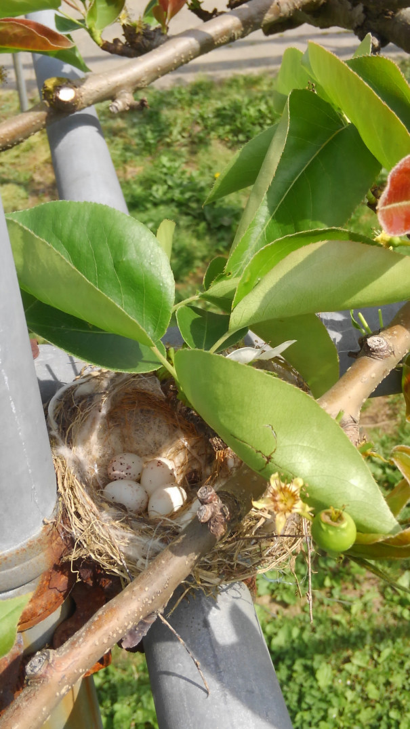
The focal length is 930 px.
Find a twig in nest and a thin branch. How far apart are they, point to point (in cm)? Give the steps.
Twig in nest: pixel (309, 569), depth ≈ 33.3 cm
Thin branch: pixel (187, 651), depth ≈ 35.2 cm
Difference in the image plane ≈ 5.6 cm
Depth difference = 35.2 - 33.3 = 1.9 cm
Total distance = sqrt(difference in the image plane^2 + depth difference^2) = sqrt(5.6^2 + 1.9^2) = 5.9 cm
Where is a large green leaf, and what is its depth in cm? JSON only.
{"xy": [284, 435], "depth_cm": 28.7}
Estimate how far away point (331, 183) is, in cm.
34.4
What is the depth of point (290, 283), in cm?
31.0
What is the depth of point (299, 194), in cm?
34.1
